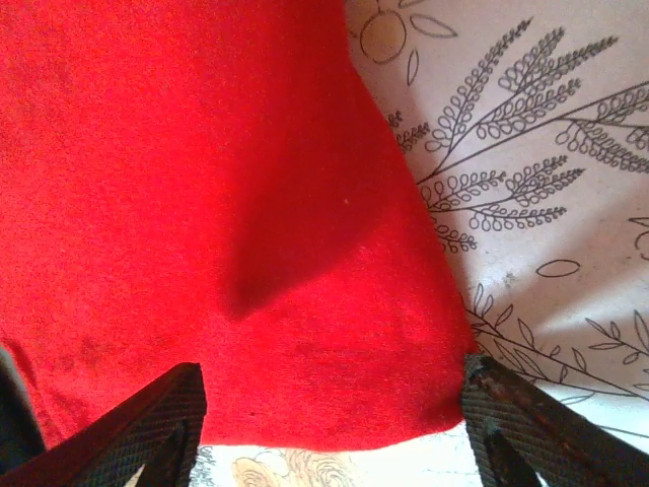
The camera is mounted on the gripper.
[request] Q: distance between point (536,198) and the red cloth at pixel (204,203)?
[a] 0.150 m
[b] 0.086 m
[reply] b
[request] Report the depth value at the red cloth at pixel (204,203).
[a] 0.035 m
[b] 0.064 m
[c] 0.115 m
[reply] c
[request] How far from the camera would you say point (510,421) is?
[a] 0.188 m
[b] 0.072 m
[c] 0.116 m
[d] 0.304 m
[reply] b
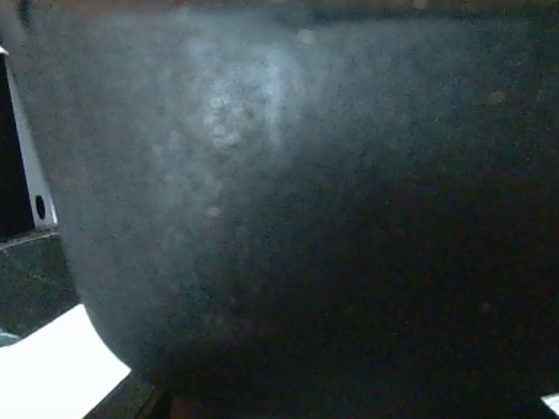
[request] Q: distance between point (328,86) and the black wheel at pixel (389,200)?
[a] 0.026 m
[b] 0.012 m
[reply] b
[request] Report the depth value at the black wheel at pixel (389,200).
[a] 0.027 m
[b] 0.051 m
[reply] b
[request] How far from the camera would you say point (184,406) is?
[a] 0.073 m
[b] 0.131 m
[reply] a
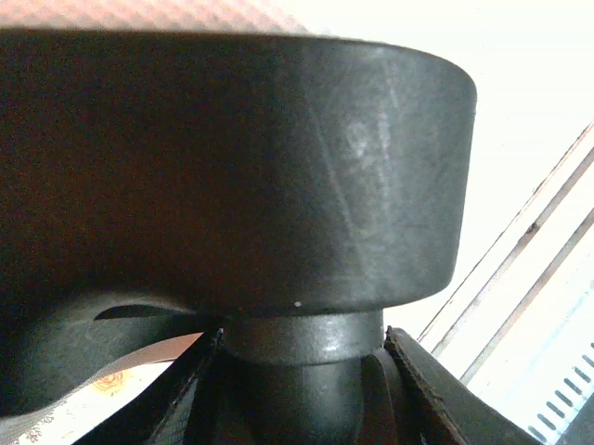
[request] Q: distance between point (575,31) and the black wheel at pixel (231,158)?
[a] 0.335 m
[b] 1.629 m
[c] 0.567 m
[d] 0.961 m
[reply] a
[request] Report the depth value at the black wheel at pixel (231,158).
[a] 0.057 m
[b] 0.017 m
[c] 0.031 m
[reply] a
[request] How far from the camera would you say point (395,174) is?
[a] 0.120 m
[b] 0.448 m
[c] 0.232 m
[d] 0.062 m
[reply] d
